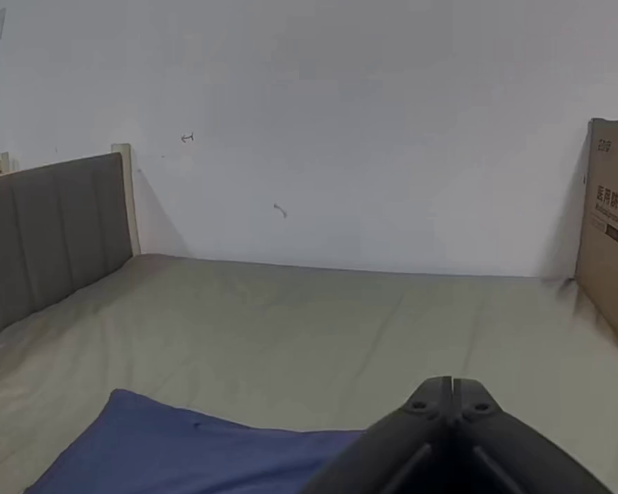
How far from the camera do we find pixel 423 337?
0.79 m

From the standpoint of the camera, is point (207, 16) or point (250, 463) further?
point (207, 16)

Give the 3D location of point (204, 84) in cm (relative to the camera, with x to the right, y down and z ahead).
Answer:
(-36.4, -50.1, 120.3)

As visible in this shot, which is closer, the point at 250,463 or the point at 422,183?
the point at 250,463

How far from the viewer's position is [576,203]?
954 millimetres

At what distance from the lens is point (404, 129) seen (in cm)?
105.3

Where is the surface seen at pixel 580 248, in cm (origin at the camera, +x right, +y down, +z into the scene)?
(79.6, 1.5, 97.7)

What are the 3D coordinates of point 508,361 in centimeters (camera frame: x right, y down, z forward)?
(36.5, 22.8, 66.5)

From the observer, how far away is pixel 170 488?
1.493 feet

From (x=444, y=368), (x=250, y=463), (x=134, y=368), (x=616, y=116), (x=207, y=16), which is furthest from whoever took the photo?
(x=207, y=16)

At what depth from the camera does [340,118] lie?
1099mm

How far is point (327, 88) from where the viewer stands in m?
1.09

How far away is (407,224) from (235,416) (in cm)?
75.0

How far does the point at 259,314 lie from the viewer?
94.0cm

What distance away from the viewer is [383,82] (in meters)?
1.03

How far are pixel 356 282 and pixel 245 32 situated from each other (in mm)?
823

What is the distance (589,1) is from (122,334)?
1.48 meters

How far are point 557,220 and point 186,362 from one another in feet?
3.40

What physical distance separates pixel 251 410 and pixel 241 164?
81.5cm

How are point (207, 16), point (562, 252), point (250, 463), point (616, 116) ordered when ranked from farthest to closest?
point (207, 16) > point (562, 252) > point (616, 116) > point (250, 463)

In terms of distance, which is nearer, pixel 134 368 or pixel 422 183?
pixel 134 368

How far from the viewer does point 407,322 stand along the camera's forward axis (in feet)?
2.80

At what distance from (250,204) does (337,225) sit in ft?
0.95
